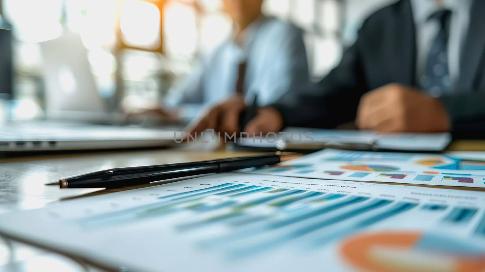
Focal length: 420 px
**What is the range offset of the light blue shirt at (263, 65) behind the black pen in hand at (248, 112)?**
72.5 cm

**distance camera the pen barrel at (144, 176)**
21.9 cm

**what is distance of the black pen on table at (169, 170) to the camera**
23.0 cm

**Does the spot at (56, 73) fall at a range of less than 200 cm from the camera? (yes/no)**
yes

**Tell me the distance from the viewpoint to the spot at (332, 109).**
83.1 cm

**Please report the distance between the lens and the spot at (343, 101).**
87.7 cm

**the depth at the spot at (364, 75)?**
96.3 cm

